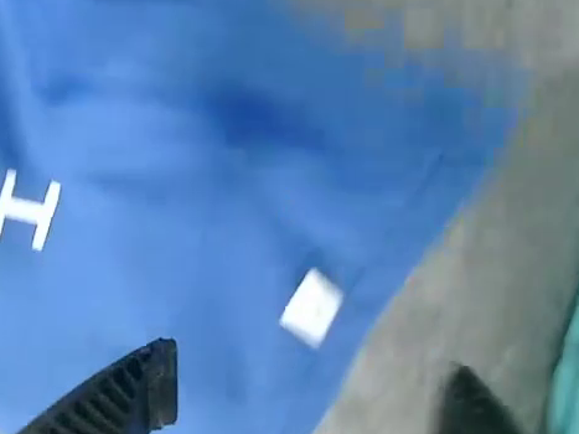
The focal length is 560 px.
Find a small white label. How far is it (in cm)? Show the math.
Location: (314, 304)
Opposite edges: (296, 335), (331, 281)
Size in the image = sqrt((331 - 296)^2 + (335 - 281)^2) = 64 px
Physical size ≈ 2.3 cm
Distance from the camera = focal length * physical size / size in the image = 560 * 2.3 / 64 = 20.1 cm
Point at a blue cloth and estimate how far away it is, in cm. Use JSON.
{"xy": [215, 149], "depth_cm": 17.4}
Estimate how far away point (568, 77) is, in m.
0.164
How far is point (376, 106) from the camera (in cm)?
16.8
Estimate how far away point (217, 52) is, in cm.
16.4
